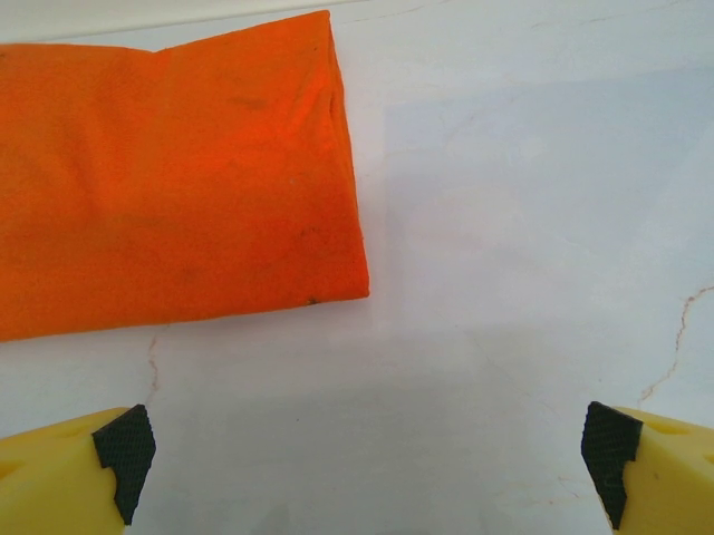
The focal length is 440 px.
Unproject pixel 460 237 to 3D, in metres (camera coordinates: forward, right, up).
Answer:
(0.203, 0.047, 0.013)

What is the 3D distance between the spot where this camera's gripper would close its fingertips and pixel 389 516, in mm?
66

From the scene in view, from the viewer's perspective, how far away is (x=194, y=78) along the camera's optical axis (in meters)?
0.258

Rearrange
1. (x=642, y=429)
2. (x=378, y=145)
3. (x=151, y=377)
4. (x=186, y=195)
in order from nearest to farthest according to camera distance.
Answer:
1. (x=642, y=429)
2. (x=151, y=377)
3. (x=186, y=195)
4. (x=378, y=145)

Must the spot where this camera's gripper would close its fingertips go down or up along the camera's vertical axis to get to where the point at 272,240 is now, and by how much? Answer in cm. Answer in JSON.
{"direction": "up", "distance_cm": 4.6}

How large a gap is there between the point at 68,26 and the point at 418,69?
296mm

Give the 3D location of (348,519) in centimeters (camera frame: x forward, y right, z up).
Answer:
(14.0, -0.3, -8.2)

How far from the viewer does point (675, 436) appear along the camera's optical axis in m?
0.074

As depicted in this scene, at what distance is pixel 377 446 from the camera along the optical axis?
15.3 cm

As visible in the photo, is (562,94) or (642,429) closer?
(642,429)

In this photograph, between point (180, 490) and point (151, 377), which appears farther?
point (151, 377)

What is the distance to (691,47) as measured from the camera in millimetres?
278

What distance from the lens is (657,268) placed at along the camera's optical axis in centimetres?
18.6

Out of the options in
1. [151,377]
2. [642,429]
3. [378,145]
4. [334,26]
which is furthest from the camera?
[334,26]

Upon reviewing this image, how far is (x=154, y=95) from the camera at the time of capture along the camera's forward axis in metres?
0.252

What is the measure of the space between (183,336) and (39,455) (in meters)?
0.115

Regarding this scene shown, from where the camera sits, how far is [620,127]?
0.240 meters

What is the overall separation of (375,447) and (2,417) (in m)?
0.144

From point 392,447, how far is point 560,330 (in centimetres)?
8.1

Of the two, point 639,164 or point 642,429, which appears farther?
point 639,164

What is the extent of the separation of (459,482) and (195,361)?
0.109 meters

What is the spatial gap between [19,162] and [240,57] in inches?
5.22

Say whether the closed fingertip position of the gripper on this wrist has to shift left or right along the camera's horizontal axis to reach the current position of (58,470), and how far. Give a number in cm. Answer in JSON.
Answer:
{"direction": "left", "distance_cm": 4.8}

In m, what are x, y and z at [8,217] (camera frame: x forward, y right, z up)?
(0.201, -0.162, 0.023)

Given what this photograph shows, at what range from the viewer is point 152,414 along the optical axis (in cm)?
16.5

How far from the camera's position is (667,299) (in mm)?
177

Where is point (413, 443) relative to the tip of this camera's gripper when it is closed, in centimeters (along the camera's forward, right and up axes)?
(5.9, 1.8, -2.7)
